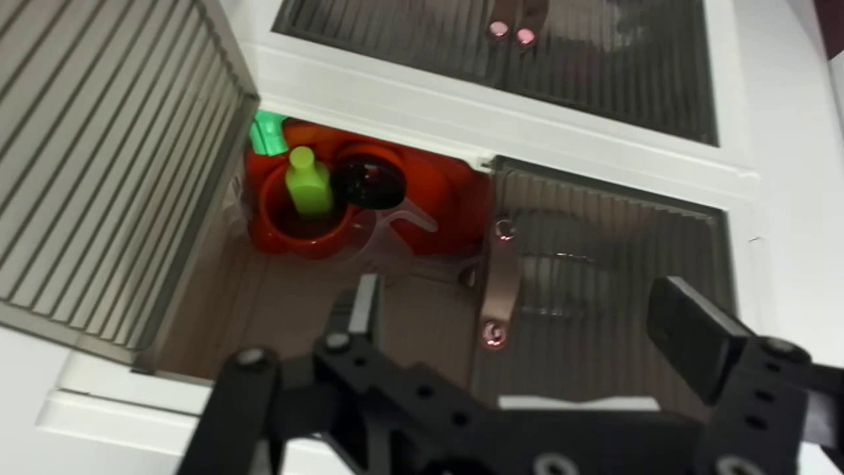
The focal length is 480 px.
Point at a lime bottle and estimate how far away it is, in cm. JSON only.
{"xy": [308, 187], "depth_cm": 45.9}
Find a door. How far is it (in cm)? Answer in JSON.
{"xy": [119, 164], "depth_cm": 25.1}
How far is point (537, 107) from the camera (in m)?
0.41
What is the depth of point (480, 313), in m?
0.32
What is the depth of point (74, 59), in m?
0.21
